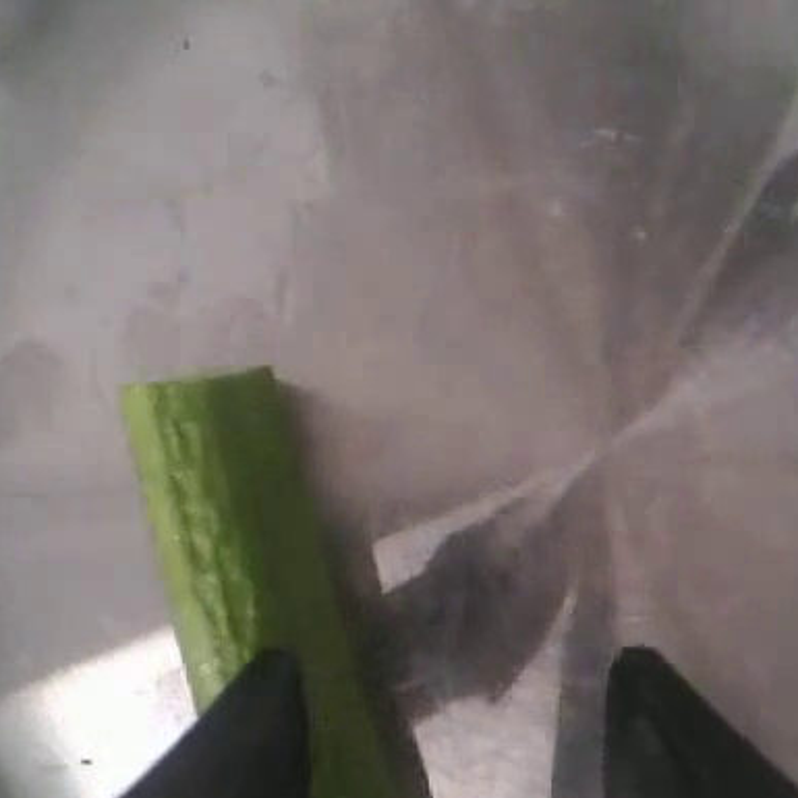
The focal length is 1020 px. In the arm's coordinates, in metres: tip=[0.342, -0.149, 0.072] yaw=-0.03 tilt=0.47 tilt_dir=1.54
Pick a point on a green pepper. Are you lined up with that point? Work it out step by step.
Green pepper: at (247, 558)
Spot straight below the gripper: (454, 683)
Offset right in the picture ≈ -0.031 m
Offset up in the picture ≈ 0.019 m
Picture right, in the arm's axes = (cos(yaw), sin(yaw)) = (cos(-0.03), sin(-0.03)) = (1.000, -0.030)
Picture up, in the arm's axes = (-sin(yaw), cos(yaw)) = (0.030, 1.000)
Move = offset right × picture right + offset up × picture up = -0.031 × (1.000, -0.030) + 0.019 × (0.030, 1.000) = (-0.030, 0.020) m
Goal = tip + move = (0.342, -0.149) + (-0.030, 0.020) = (0.312, -0.129) m
Length of the move = √((-0.030)² + 0.020²) = 0.036 m
Lined up (within 0.02 m)? 0.036 ≥ 0.02, so no
